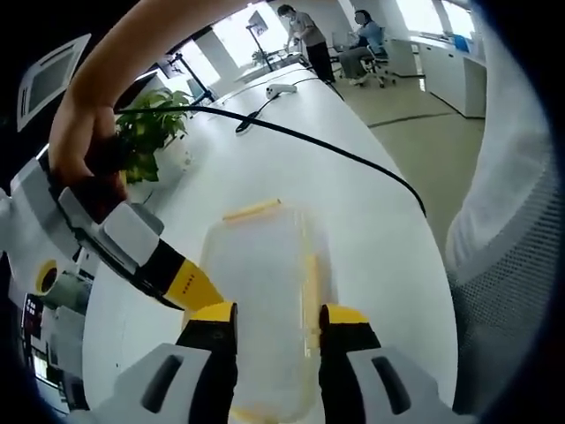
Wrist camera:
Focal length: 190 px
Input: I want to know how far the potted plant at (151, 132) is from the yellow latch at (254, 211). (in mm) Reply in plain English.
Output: It comes to 401 mm.
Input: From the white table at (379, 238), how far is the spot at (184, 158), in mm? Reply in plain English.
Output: 536 mm
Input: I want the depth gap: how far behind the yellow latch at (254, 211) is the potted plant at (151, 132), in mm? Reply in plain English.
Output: The gap is 102 mm.
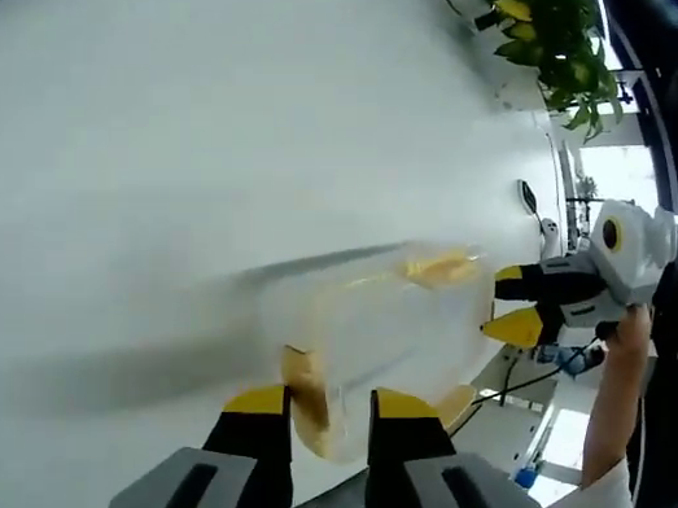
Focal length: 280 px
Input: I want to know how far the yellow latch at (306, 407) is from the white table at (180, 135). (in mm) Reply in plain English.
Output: It comes to 157 mm.
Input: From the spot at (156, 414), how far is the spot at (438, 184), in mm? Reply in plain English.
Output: 319 mm
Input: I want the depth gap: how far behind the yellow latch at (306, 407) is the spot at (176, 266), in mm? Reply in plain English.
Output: The gap is 34 mm.
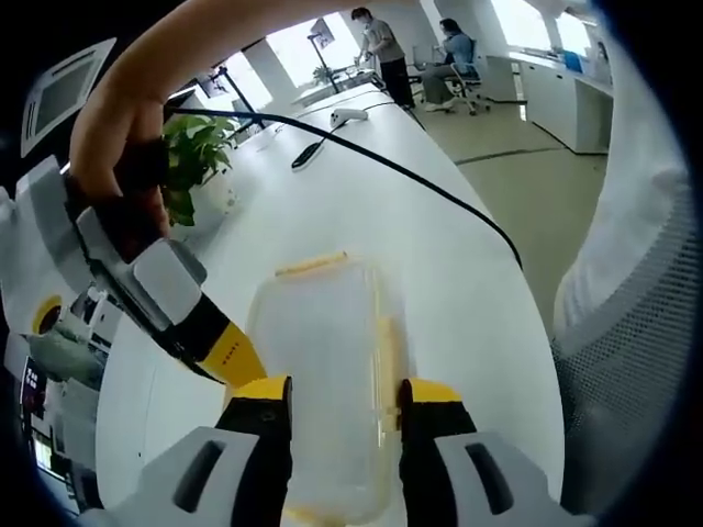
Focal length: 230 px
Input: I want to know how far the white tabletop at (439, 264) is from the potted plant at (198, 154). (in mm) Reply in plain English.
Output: It comes to 536 mm.
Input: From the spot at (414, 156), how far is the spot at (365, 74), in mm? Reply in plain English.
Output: 3298 mm
